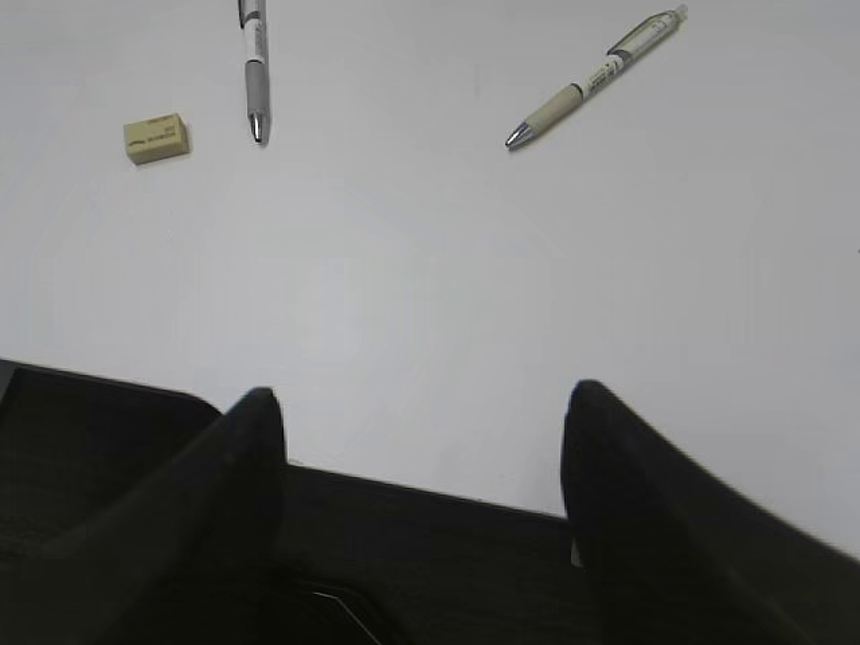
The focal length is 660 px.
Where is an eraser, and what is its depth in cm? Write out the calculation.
Pixel: (156, 137)
Opposite edges: (125, 146), (188, 132)
Apparent size = sqrt((188 - 125)^2 + (146 - 132)^2) = 65 px
True size: about 3.5 cm
Distance from the camera = focal length * true size / apparent size = 660 * 3.5 / 65 = 35.5 cm
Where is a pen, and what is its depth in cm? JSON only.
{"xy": [599, 74], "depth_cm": 38.4}
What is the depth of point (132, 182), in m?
0.381
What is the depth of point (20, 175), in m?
0.386
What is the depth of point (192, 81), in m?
0.407
